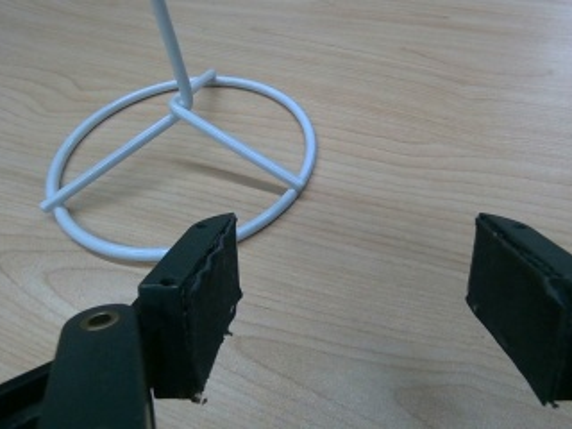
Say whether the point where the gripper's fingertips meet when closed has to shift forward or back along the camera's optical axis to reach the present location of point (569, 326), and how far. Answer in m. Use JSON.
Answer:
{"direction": "back", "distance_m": 0.049}

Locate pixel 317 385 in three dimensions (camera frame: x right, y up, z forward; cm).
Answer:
(1.1, -5.7, 13.0)

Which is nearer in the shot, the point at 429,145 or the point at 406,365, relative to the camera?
the point at 406,365

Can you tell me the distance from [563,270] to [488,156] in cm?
14.0

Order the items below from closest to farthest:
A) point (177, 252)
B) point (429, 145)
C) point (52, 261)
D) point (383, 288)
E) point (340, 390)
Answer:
point (177, 252) → point (340, 390) → point (383, 288) → point (52, 261) → point (429, 145)

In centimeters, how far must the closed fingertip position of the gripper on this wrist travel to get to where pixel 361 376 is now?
5.3

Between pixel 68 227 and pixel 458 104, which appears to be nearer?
pixel 68 227

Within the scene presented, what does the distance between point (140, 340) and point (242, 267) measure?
100 millimetres

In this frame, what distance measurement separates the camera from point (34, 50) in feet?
0.991

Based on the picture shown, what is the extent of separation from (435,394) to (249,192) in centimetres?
11.7

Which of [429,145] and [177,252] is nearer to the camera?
[177,252]

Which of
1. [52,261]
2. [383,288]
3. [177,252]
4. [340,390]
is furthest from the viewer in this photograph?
[52,261]

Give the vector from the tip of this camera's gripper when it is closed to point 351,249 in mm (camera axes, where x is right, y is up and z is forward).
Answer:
(9, -8, 52)

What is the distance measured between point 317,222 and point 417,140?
3.00 inches

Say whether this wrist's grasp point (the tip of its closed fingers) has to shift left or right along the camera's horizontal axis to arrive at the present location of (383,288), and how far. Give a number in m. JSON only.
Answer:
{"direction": "right", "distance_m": 0.019}

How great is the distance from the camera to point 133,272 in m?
0.167

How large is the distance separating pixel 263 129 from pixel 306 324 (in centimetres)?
11.7

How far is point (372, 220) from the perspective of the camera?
0.171 m

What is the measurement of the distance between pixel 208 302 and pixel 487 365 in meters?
0.103

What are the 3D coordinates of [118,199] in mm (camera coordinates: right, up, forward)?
(-80, 7, 195)

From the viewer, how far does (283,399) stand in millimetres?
129

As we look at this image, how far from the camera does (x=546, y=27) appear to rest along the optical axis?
266mm

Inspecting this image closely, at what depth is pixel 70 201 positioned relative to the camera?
0.197m

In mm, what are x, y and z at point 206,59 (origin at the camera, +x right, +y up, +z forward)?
(-54, 106, 273)

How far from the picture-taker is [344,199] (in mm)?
181

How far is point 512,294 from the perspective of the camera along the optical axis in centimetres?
7.7

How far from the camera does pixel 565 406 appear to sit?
11.3 cm
